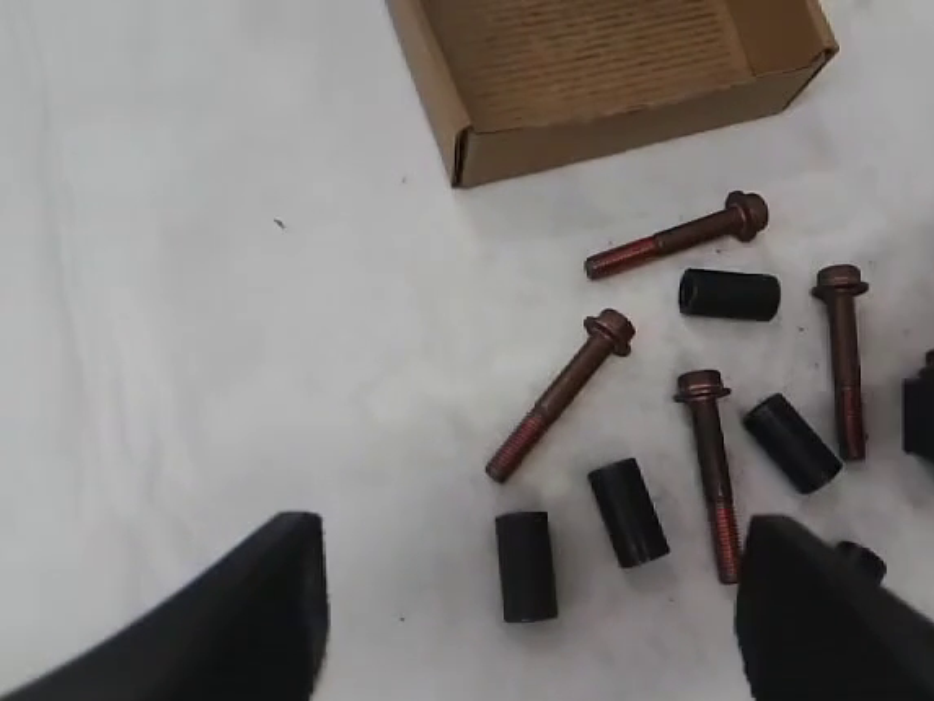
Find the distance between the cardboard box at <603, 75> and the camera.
~32.8 centimeters.

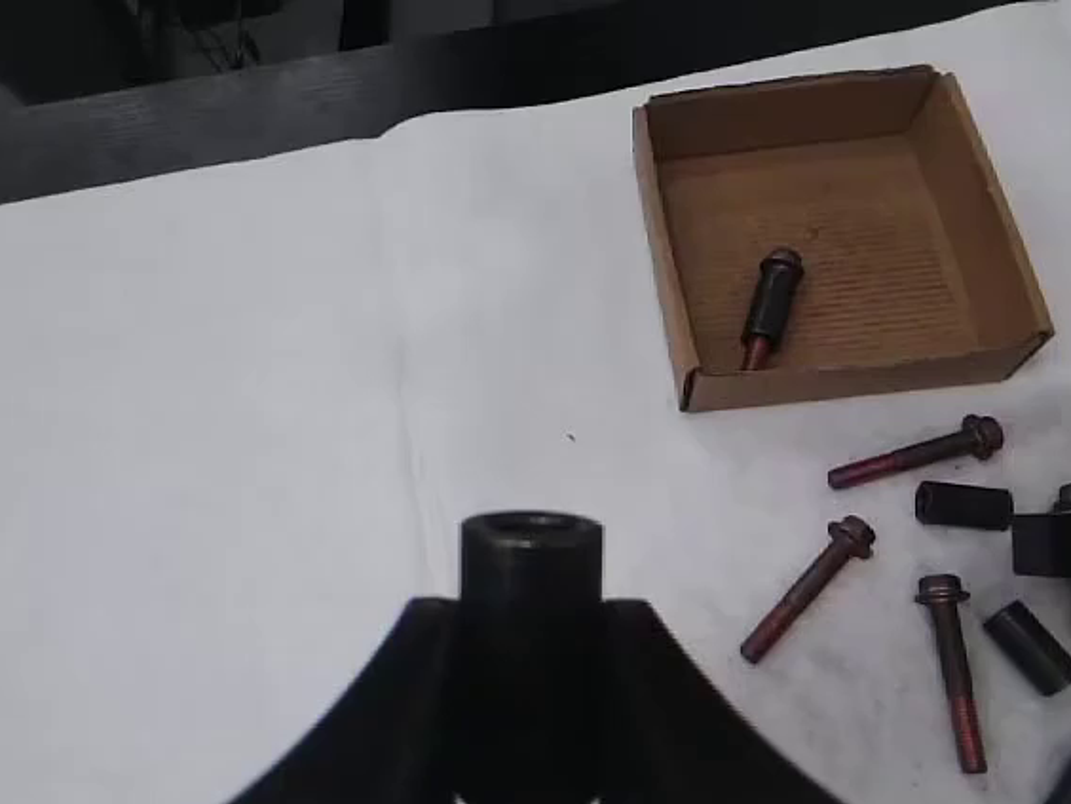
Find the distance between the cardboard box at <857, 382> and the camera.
~41.1 centimeters.

